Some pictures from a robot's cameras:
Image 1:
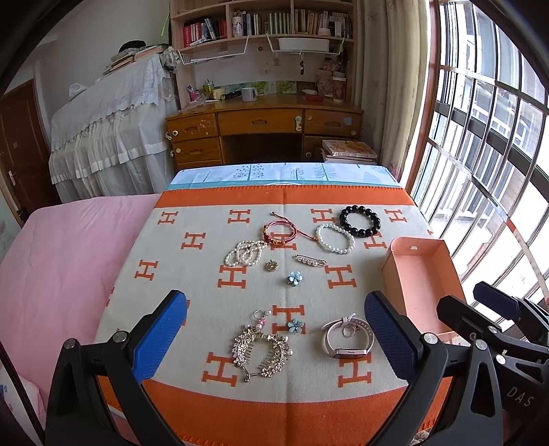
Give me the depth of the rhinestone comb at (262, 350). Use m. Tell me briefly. 0.245 m from the camera.
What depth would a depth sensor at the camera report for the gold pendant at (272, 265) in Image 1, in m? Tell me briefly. 0.339 m or so.
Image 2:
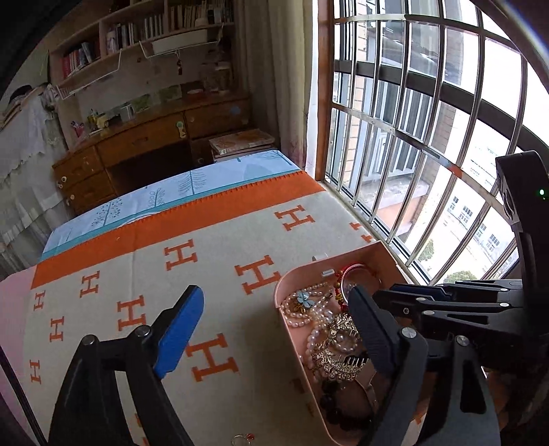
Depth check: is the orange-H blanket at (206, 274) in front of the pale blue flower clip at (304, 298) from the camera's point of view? Nope.
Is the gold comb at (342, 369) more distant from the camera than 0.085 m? Yep.
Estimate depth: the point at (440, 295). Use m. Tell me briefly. The depth is 0.123 m.
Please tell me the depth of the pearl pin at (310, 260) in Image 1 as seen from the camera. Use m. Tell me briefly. The camera is 0.346 m from the pearl pin at (310, 260) in Image 1.
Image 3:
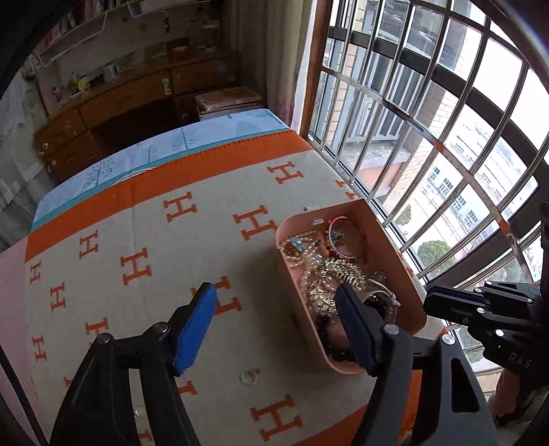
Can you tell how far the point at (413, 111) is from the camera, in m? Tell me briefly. The depth is 0.424 m.
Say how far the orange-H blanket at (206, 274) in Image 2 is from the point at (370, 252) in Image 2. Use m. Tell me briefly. roughly 0.195 m
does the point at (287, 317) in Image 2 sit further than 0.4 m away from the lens Nope.
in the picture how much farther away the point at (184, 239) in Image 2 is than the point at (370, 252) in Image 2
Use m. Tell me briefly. 0.074 m farther.
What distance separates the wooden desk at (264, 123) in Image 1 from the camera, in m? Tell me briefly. 1.080 m from the camera.
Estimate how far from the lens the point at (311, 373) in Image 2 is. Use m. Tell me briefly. Somewhere near 0.157 m.
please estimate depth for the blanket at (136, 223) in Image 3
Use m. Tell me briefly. About 0.265 m.
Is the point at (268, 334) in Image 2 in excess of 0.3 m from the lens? Nope.
